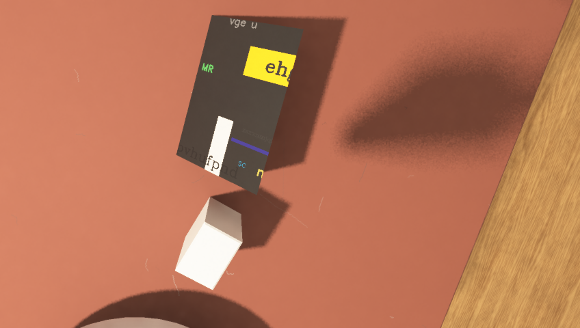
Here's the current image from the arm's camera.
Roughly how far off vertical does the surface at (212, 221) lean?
0 degrees
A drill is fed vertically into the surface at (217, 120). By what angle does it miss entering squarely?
48 degrees
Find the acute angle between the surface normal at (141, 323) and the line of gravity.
85 degrees
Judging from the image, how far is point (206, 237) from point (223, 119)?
2.4 inches
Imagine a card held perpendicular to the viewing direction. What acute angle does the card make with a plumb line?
78 degrees
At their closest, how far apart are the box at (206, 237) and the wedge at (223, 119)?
0.7 inches
